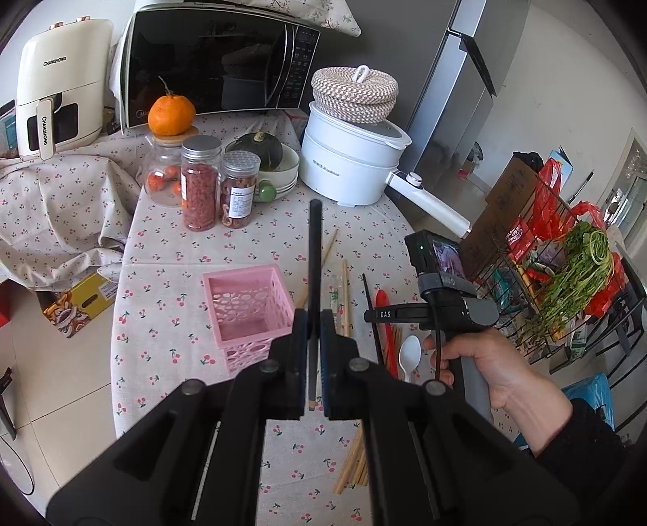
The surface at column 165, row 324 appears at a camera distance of 26 cm.
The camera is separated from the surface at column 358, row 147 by 42 cm.
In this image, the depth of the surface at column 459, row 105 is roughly 55 cm.
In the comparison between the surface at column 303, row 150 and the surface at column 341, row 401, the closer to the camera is the surface at column 341, row 401.
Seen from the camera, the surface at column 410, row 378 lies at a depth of 30 cm.
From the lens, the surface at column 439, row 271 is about 22 cm away.
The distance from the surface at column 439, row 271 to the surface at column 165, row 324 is 32 cm.
